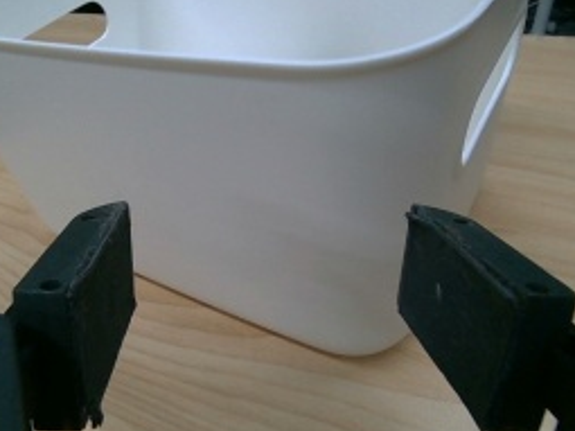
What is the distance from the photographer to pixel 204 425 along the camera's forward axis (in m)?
0.211

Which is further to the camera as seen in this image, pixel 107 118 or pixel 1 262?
pixel 1 262

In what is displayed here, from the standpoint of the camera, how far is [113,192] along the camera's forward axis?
0.704ft

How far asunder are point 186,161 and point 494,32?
0.103 meters

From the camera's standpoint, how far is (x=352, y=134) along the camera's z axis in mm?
134

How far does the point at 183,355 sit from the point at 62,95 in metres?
0.134

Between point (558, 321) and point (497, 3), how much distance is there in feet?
0.292

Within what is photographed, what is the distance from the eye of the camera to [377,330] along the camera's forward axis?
20.6cm

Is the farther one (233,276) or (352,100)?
(233,276)

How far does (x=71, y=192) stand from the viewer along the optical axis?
0.238 meters

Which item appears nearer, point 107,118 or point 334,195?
point 334,195

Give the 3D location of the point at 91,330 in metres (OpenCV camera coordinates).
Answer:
(-0.030, 0.018, 0.072)

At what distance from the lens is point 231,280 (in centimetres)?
21.6

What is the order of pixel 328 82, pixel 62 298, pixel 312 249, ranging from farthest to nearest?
pixel 312 249, pixel 328 82, pixel 62 298

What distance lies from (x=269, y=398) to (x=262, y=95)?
142 millimetres

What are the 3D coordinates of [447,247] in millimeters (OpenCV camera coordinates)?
(27, 5, 88)

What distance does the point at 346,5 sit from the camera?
29.6cm

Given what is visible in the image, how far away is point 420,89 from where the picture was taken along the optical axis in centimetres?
12.7

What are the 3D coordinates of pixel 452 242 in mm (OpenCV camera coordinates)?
(27, 5, 87)

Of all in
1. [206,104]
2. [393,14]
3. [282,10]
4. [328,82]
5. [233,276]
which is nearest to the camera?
[328,82]

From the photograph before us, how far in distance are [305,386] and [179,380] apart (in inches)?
2.36

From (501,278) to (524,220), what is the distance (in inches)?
8.94

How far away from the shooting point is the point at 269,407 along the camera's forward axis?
0.215 meters
